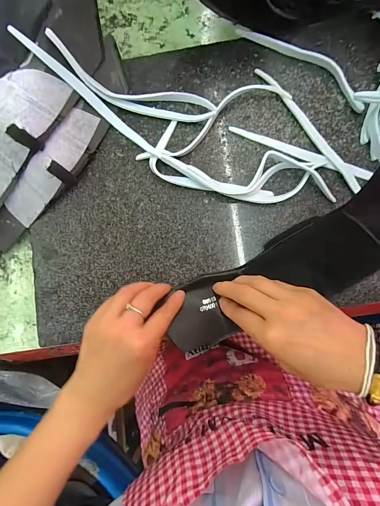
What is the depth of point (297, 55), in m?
0.318
